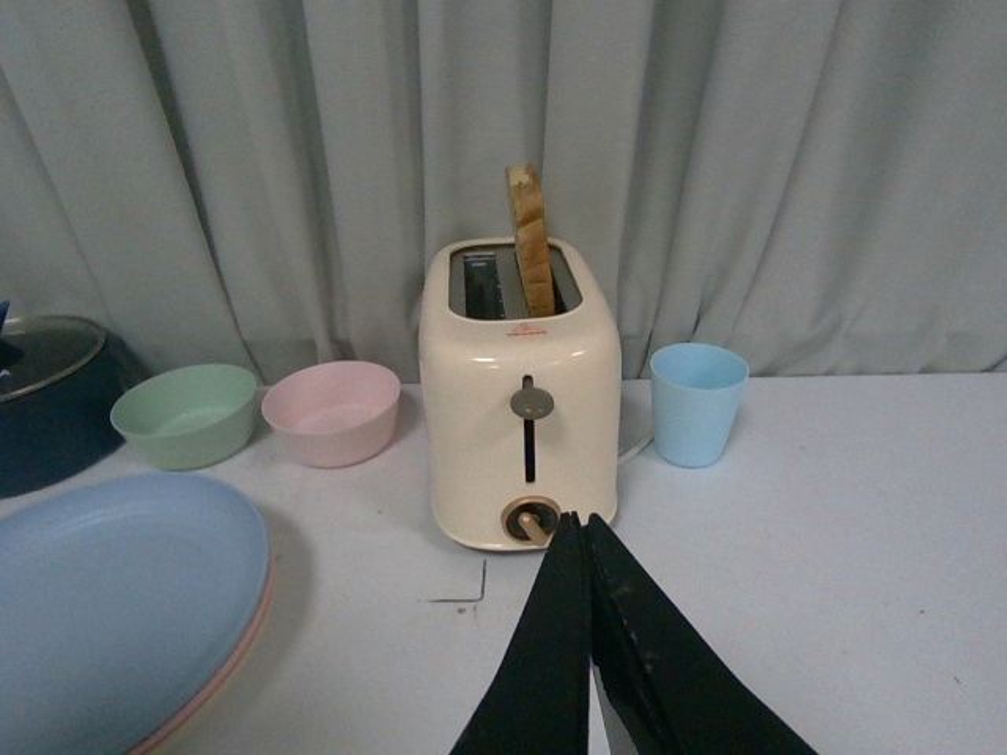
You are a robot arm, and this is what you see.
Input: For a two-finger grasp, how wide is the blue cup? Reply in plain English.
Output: roughly 6.5 cm
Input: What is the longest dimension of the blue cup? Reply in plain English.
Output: Around 10.3 cm long.
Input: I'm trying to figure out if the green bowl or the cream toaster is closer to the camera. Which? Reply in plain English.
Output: The cream toaster is closer to the camera.
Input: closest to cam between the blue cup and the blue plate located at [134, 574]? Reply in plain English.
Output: The blue plate is the nearer one.
